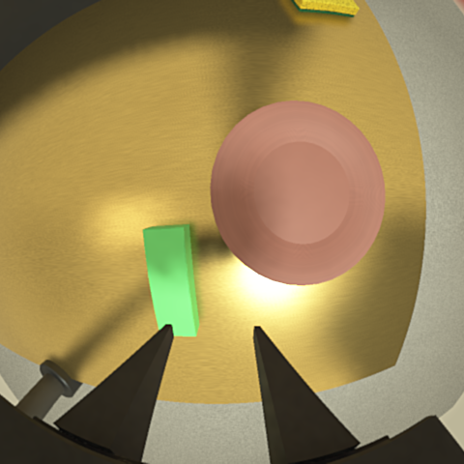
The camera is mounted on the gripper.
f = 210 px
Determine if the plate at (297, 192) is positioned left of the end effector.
no
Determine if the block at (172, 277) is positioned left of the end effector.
yes
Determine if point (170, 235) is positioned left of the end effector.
yes
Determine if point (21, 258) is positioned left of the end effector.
yes
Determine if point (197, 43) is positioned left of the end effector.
yes
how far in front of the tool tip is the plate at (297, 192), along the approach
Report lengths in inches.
3.1
